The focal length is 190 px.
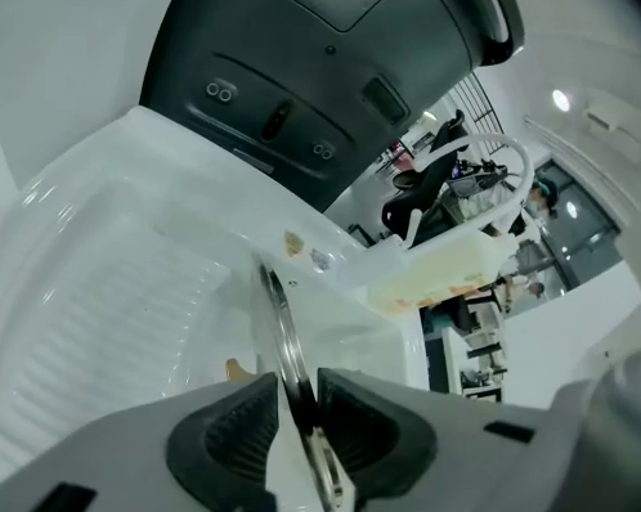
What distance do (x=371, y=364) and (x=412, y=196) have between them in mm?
1017

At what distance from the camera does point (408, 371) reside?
358 mm

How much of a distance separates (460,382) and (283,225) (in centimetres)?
85.6

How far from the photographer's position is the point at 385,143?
406mm

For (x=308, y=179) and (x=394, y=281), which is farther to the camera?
(x=308, y=179)

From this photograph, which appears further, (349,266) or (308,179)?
(308,179)

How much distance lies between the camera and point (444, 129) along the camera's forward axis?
90.9 centimetres

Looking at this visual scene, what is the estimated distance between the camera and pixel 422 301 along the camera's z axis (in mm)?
333

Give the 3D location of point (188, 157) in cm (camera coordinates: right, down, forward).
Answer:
(-17.9, -14.4, 22.1)

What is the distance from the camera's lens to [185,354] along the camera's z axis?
0.165 m

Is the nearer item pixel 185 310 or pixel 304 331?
pixel 185 310

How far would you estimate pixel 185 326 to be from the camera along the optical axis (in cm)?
18.0

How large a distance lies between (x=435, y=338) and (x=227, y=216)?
854mm

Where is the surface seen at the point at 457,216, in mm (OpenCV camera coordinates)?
(674, -201, 867)

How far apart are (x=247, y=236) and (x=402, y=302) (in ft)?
0.944

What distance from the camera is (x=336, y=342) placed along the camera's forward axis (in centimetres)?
43.8

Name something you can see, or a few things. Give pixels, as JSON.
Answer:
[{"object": "ribbed draining board", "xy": [98, 319]}]

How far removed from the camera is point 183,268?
212 millimetres
